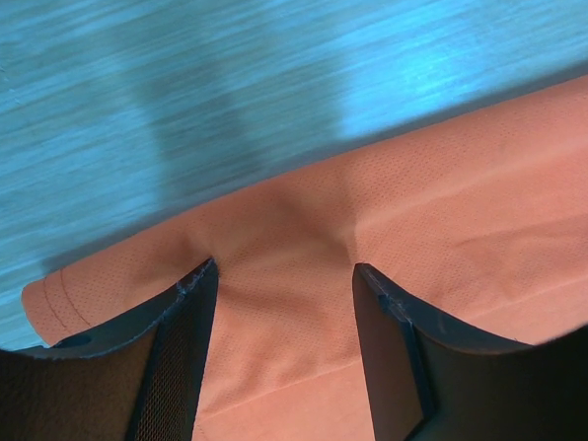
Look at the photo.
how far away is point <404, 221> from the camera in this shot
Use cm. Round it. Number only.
15

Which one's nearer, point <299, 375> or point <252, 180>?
point <252, 180>

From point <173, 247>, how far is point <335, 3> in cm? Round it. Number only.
10

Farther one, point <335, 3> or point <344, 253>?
point <344, 253>

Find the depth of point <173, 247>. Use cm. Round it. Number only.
14

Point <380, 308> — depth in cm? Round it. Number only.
11

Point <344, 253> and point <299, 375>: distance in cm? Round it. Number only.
6

